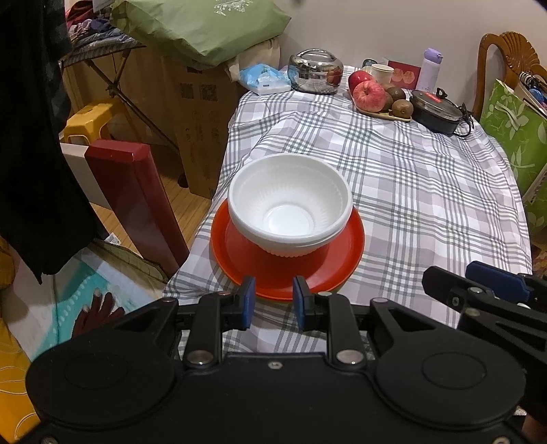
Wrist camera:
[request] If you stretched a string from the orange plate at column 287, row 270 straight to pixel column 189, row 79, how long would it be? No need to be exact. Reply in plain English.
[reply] About 75 cm apart.
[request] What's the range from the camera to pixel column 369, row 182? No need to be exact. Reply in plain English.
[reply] Around 41 cm.
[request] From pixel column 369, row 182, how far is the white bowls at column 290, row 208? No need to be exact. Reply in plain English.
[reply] Straight line: 17 cm.
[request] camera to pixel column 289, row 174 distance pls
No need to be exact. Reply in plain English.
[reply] Around 32 cm.
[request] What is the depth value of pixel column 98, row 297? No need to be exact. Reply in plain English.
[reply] Somewhere near 45 cm.
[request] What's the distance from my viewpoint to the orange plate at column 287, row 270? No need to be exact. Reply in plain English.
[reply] Close to 30 cm.
